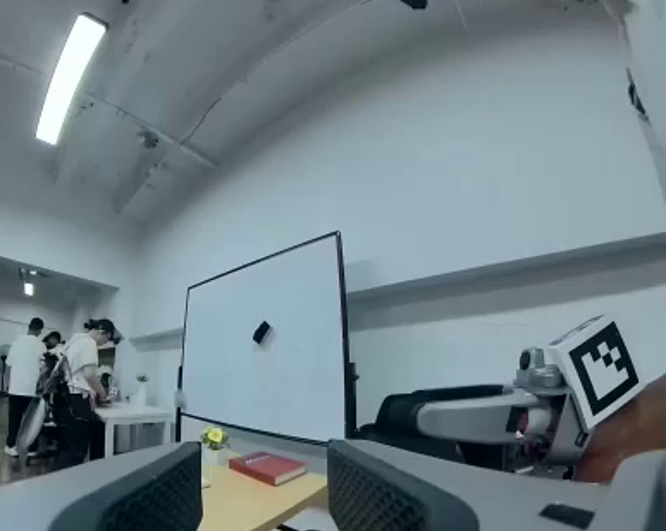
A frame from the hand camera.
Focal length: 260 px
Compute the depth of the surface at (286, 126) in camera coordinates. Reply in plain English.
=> It's about 203 cm away.
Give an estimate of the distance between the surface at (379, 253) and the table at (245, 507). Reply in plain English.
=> roughly 113 cm
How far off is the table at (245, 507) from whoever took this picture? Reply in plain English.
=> Close to 47 cm.
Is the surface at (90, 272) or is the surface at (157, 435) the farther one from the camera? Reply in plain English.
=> The surface at (90, 272) is more distant.
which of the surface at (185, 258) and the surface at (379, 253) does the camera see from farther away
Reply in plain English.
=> Farther: the surface at (185, 258)
